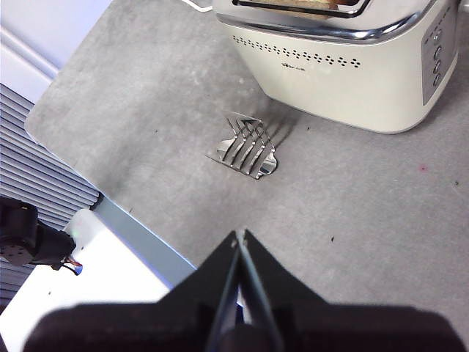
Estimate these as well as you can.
Question: Work out how much the end effector should move sideways and vertically to point at the toaster.
1) 11 centimeters left, 6 centimeters up
2) 11 centimeters right, 6 centimeters down
3) 11 centimeters left, 6 centimeters down
4) 11 centimeters right, 6 centimeters up
Answer: 4

Question: Determine if the end effector, advanced 10 centimeters along its pointing direction, would still be short of the toaster.
1) No
2) Yes
Answer: 2

Question: Is the button at (437, 54) within a radius of 20 centimeters around the gripper fingertips?
1) No
2) Yes
Answer: 1

